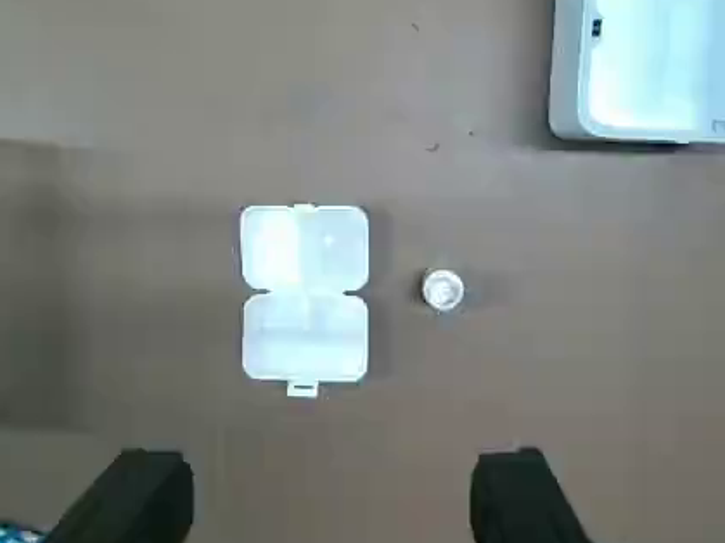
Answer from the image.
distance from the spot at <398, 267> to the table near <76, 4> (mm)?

359 mm

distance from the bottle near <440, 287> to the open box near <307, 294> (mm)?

119 mm

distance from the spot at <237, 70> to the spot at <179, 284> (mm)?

197 mm

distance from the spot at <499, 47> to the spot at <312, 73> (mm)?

161 mm

